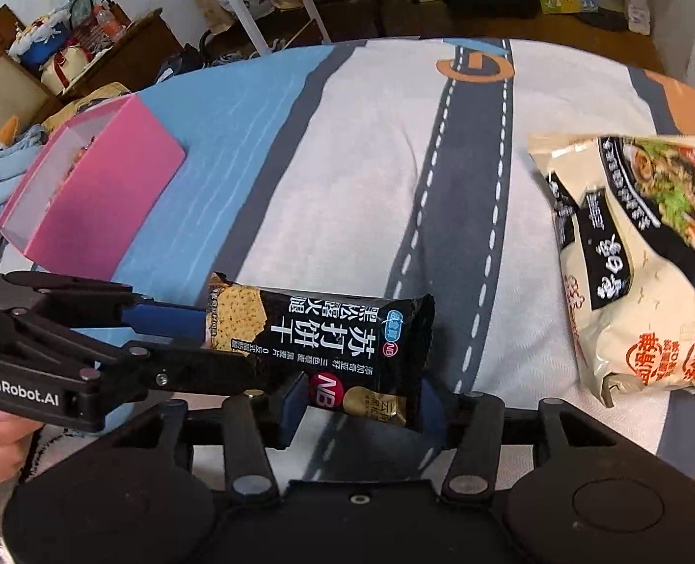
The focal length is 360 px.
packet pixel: 323,344
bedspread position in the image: 363,152
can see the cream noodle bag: Yes
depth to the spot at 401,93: 30.0 cm
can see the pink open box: Yes
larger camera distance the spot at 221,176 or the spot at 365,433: The spot at 221,176
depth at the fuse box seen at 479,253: Not in the image
